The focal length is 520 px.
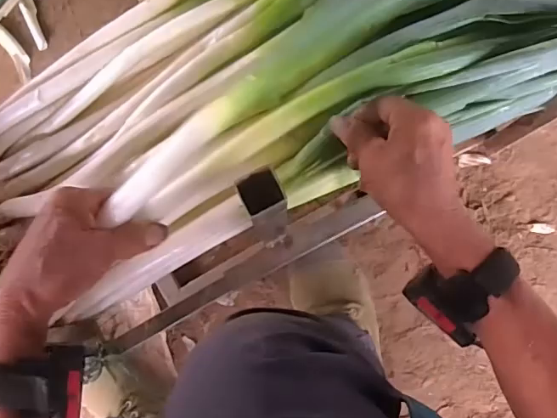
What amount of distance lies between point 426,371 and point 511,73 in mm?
473

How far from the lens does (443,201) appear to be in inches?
14.25

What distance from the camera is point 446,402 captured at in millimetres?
706

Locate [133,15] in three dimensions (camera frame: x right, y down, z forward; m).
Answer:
(-0.150, -0.198, 0.493)

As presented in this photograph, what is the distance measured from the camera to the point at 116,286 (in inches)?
18.87

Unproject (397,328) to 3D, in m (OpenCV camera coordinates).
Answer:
(0.171, 0.172, 0.731)

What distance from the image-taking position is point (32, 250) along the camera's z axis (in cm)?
32.3

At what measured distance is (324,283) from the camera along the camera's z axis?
69.5 centimetres

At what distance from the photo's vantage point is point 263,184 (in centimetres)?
30.9

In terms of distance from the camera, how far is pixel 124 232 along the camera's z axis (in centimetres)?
37.7

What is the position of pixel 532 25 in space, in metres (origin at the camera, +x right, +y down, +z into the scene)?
(0.220, -0.175, 0.414)

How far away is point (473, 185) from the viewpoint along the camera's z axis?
0.743 m

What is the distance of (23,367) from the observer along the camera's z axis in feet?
0.965
